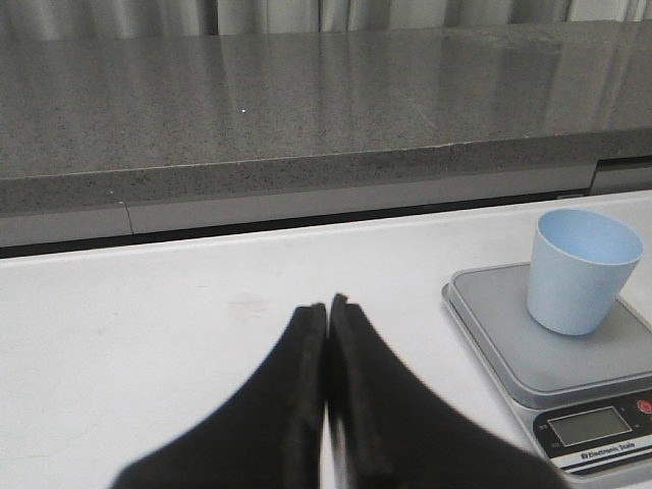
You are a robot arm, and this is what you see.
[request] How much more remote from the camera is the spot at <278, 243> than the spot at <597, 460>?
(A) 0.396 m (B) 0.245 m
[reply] (B) 0.245 m
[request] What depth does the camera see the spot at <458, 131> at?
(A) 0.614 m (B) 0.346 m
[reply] (A) 0.614 m
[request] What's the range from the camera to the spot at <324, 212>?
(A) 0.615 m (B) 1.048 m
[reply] (A) 0.615 m
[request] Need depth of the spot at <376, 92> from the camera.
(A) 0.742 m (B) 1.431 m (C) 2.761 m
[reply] (A) 0.742 m
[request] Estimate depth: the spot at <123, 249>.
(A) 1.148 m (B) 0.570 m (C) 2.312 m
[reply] (B) 0.570 m
